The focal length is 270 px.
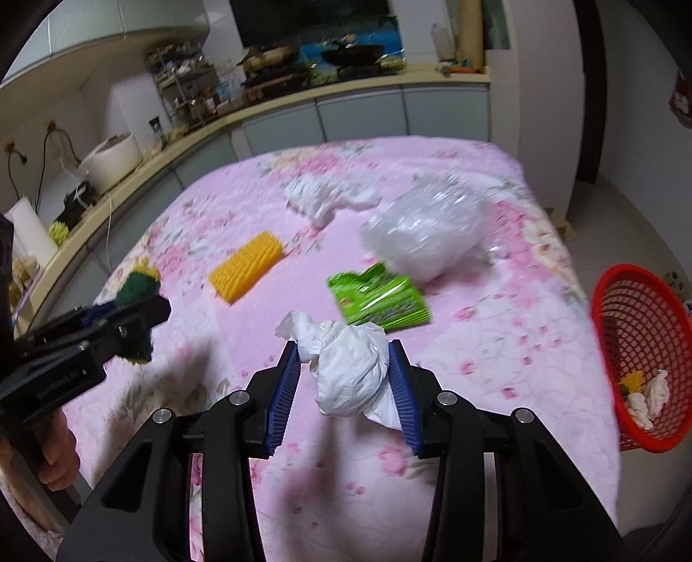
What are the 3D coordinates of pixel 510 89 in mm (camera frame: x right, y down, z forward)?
(587, -684, 603)

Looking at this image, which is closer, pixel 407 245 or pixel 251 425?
pixel 251 425

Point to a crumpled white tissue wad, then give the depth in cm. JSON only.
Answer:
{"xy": [353, 370], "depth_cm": 10.0}

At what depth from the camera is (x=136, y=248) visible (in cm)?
38.8

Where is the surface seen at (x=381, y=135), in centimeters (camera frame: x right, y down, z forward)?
(16.4, -63.9, 100.9)

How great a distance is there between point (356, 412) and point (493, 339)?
10.6 cm

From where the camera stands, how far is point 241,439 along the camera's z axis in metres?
0.06

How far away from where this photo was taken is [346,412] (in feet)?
0.33

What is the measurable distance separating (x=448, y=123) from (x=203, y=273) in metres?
1.11

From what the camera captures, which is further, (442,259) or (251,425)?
(442,259)

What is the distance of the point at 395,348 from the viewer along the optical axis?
0.358 ft

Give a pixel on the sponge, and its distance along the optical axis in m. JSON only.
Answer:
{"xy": [136, 285], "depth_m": 0.133}

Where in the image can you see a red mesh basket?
(640, 359)

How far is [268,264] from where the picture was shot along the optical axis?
0.823 feet

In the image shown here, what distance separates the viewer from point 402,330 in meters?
0.17

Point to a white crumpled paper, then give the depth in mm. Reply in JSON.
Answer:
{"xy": [327, 197], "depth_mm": 282}

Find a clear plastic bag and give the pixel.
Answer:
(426, 234)

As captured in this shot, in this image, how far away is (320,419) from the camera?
0.476ft

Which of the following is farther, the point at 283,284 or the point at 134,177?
the point at 134,177

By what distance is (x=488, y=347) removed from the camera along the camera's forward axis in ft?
0.48

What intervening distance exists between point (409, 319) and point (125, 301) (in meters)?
0.19

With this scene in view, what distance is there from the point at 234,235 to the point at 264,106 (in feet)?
3.19

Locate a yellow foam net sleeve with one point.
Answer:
(248,270)
